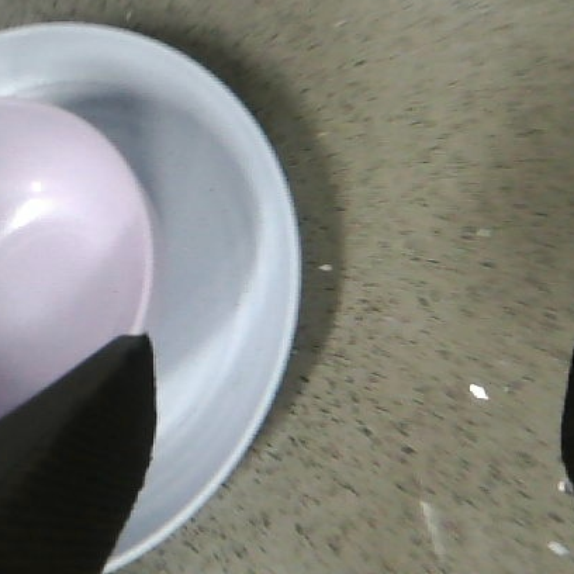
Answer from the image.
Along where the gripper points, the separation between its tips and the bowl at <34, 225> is 0.17 m.
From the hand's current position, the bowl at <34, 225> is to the left.
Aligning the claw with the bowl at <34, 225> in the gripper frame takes 0.14 m left and 0.04 m down.
